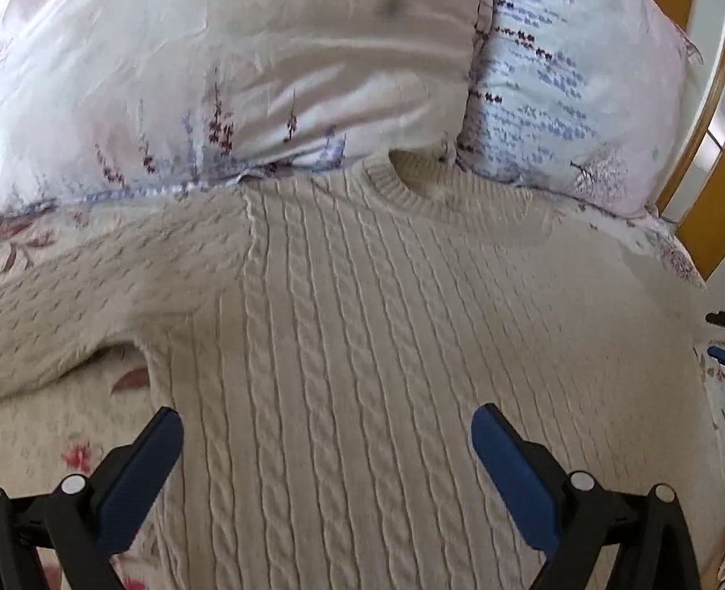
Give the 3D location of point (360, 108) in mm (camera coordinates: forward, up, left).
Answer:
(255, 151, -1)

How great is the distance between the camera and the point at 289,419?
160mm

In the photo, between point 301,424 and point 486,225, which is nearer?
point 301,424

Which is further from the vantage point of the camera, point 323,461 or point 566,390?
point 566,390

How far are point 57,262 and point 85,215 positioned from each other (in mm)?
64

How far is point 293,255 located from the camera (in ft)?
0.76

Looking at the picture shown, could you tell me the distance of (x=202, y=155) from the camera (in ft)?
0.79

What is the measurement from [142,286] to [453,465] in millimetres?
208

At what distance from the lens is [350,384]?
0.589 feet

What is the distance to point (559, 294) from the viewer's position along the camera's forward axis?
26.6 cm

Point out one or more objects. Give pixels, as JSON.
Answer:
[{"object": "cream cable-knit sweater", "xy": [365, 352]}]

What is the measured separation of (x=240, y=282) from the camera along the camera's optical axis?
0.21 m

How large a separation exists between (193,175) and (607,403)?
376 millimetres

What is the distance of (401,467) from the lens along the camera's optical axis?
0.15 m

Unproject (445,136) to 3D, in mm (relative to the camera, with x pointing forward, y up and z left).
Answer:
(301, 151, -82)

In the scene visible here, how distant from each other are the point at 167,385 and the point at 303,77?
22.9cm

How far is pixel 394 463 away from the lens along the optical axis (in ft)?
0.51

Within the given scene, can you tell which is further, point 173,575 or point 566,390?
point 566,390
